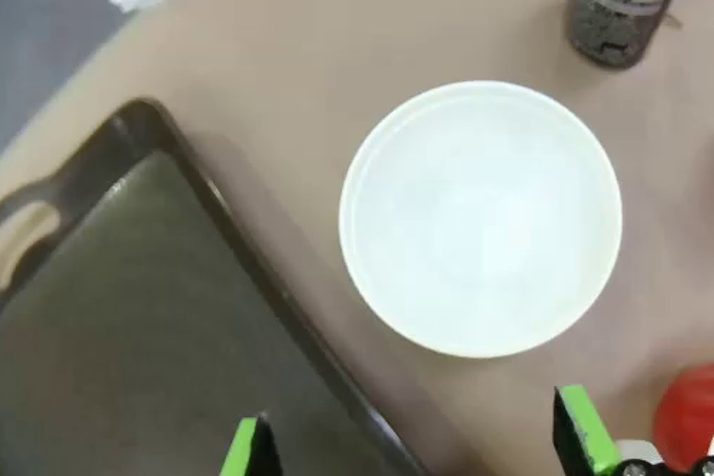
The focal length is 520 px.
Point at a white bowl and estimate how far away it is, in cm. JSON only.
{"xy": [481, 217], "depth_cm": 23.8}
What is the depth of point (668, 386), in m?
0.21
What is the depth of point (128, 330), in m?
0.26
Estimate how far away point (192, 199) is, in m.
0.27
